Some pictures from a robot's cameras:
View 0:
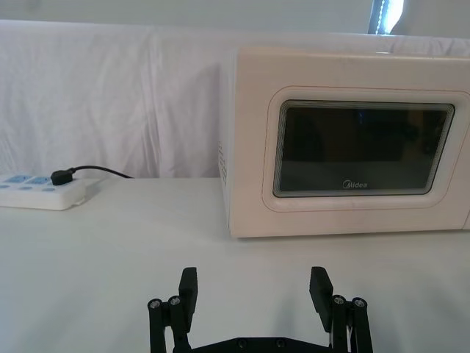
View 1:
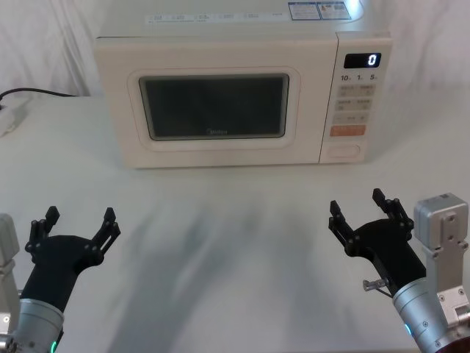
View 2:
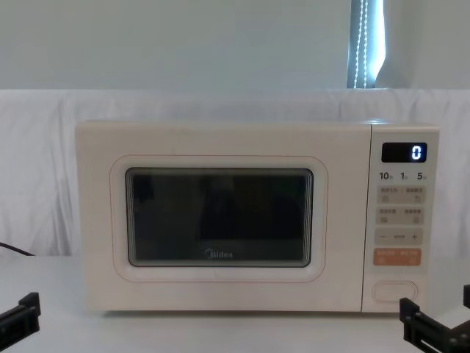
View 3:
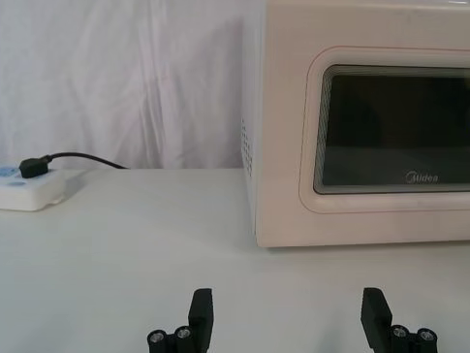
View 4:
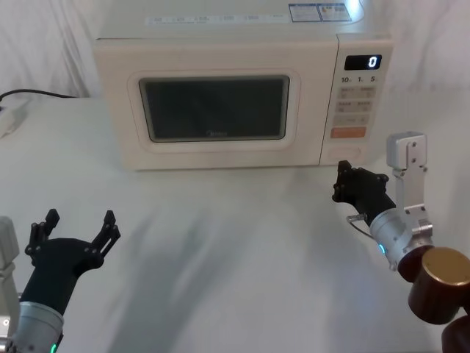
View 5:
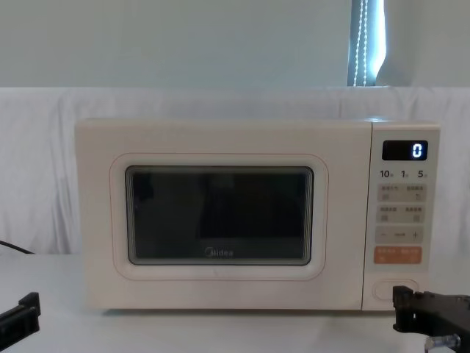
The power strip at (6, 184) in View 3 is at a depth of 49.6 cm.
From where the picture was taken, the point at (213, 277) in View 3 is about 37.3 cm away.
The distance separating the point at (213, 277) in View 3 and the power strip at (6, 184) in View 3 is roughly 30.2 cm.
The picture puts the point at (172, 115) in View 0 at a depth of 64.2 cm.
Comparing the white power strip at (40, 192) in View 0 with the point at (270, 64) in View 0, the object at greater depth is the white power strip at (40, 192) in View 0.
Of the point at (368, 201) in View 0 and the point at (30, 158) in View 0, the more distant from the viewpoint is the point at (30, 158) in View 0.
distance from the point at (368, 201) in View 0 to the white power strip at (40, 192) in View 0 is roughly 50.2 cm
